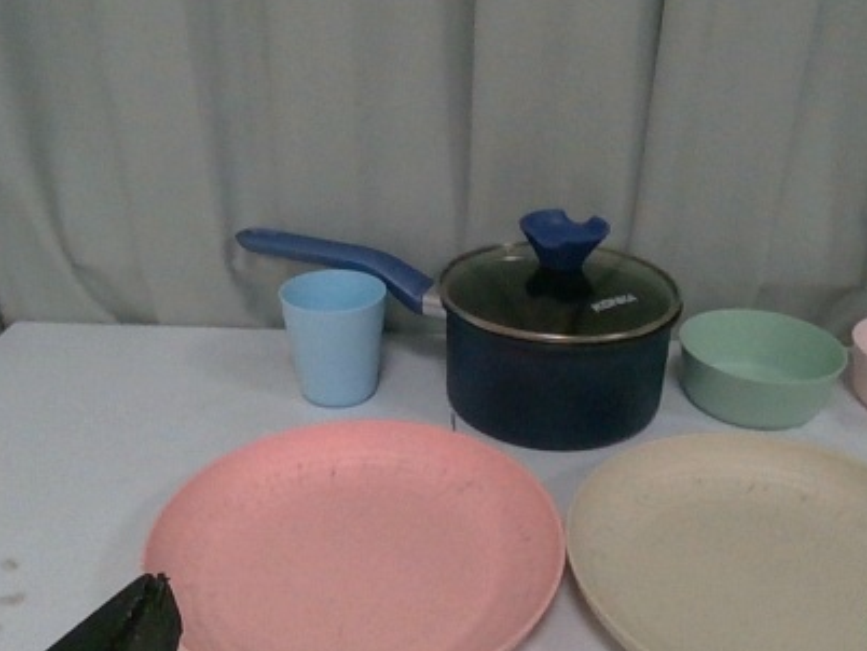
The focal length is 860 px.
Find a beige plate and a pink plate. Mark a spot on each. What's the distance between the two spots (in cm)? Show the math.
Beige plate: pixel (786, 572), depth: about 47.4 cm
Pink plate: pixel (354, 555), depth: about 48.9 cm
Offset in the image plane: about 24.0 cm
Depth offset = 48.9 - 47.4 = 1.5 cm
Straight-line distance = sqrt(offset in the image plane^2 + depth offset^2) = sqrt(24.0^2 + 1.5^2) = 24.0 cm
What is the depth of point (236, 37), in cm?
60.0
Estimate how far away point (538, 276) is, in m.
0.60
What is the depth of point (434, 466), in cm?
54.7
